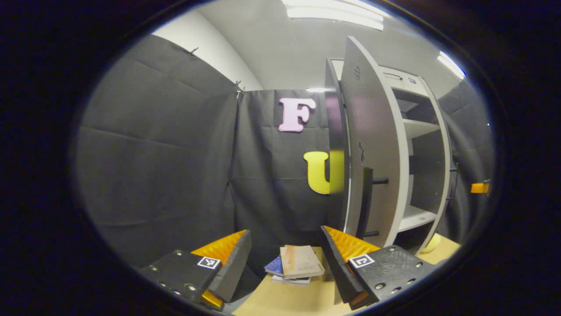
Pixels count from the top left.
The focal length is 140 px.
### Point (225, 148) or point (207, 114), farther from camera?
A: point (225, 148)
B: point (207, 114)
A: point (225, 148)

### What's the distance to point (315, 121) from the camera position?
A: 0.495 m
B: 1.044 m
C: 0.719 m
B: 1.044 m

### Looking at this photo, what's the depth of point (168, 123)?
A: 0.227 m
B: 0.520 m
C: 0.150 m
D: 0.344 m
B: 0.520 m

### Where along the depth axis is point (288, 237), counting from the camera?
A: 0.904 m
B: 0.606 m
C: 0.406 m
A: 0.904 m

